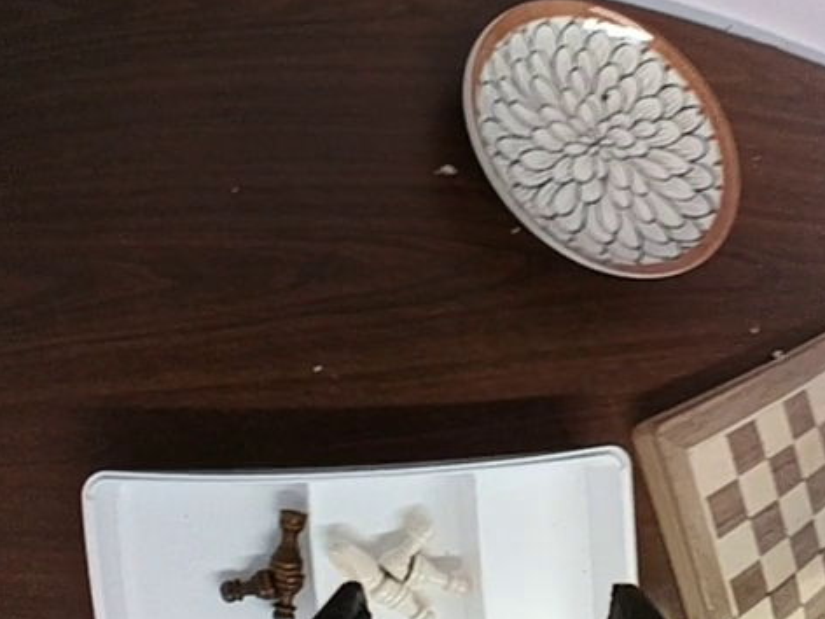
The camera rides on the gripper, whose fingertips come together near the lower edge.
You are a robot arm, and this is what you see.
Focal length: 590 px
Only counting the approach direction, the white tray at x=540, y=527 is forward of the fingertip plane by 6.8 in.
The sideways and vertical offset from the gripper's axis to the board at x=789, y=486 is 8.1 in right and 6.8 in down.
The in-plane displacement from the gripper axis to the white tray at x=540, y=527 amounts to 1.1 in right and 6.1 in down.
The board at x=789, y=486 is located 13.5 in from the end effector's fingertips.
